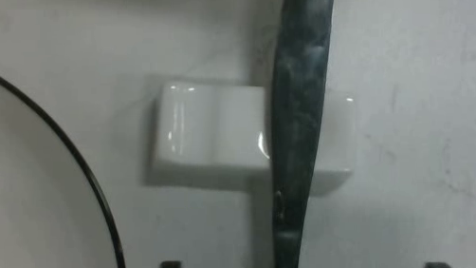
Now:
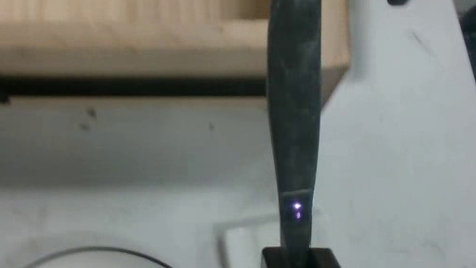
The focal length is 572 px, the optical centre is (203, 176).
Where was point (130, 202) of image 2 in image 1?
[16, 6]
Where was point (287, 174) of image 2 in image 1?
moved
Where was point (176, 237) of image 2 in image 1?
[82, 82]
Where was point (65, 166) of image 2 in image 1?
out of view
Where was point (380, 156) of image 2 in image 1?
[459, 30]
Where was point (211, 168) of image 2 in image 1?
out of view
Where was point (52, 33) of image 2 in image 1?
out of view
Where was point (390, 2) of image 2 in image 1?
out of view
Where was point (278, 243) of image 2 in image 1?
[251, 127]
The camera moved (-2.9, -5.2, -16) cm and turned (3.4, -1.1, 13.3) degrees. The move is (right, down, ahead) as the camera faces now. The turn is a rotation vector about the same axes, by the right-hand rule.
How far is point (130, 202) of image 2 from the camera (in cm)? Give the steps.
Same point in image 1: (16, 6)
Lens distortion: small
Without the rotation = (16, 6) rotated by (-3.4, 1.1, -13.3) degrees = (1, 88)
Parallax in x = 1 − 130 = -129 px
Pixels from centre = 1 − 203 = -202 px
Depth = (focal length × move right − pixels from centre × move ahead) ÷ parallax = (572 × (-2.9) − (-202) × (-16)) ÷ (-129) = (-1658.8 − 3232) ÷ (-129) = -4890.8 ÷ (-129) = 37.9 cm
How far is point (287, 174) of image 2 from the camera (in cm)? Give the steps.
Same point in image 1: it moved, so can't triangulate
Depth by eye ≈ 17.5 cm
